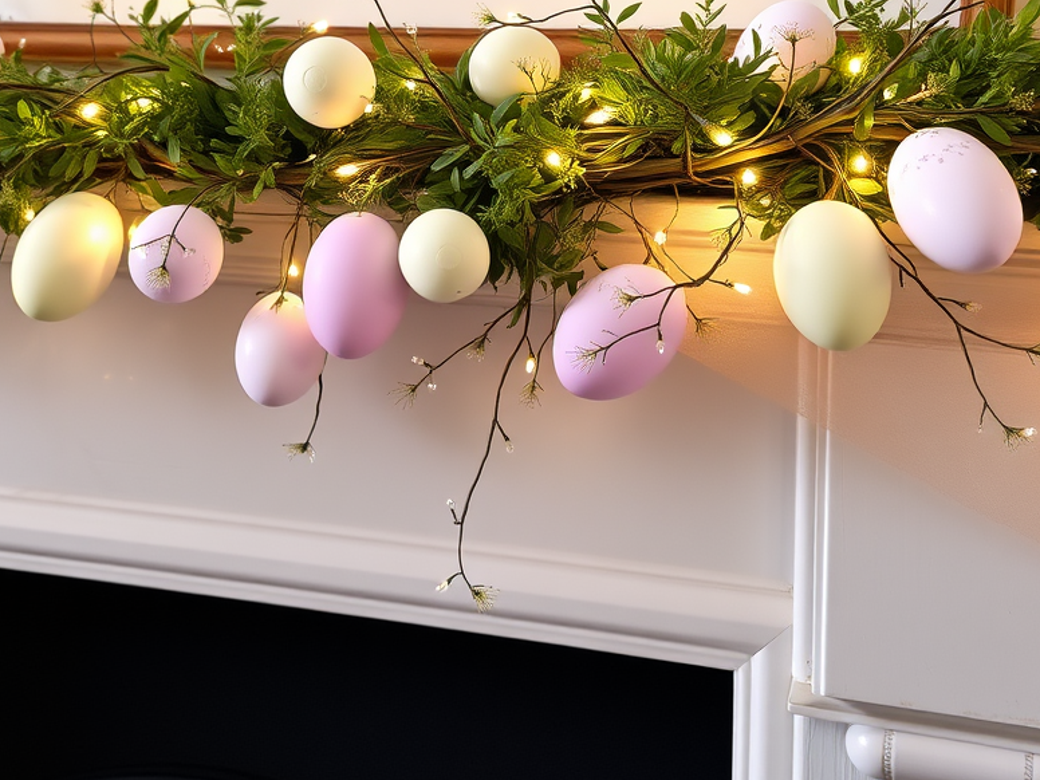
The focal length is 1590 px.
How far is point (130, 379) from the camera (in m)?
1.040
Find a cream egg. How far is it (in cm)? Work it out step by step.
Pixel: (831, 275)
Endpoints: (816, 204), (850, 347)
Apparent span = sqrt((850 - 816)^2 + (347 - 204)^2) = 147 px
True span ≈ 6.9 cm
Distance = focal length * true span / apparent span = 1590 * 6.9 / 147 = 74.6 cm
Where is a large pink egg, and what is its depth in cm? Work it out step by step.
Pixel: (956, 200)
Endpoints: (909, 136), (1001, 266)
Apparent span = sqrt((1001 - 909)^2 + (266 - 136)^2) = 159 px
True span ≈ 7.1 cm
Distance = focal length * true span / apparent span = 1590 * 7.1 / 159 = 71.0 cm
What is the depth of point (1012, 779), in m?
0.868
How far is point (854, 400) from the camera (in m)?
0.884
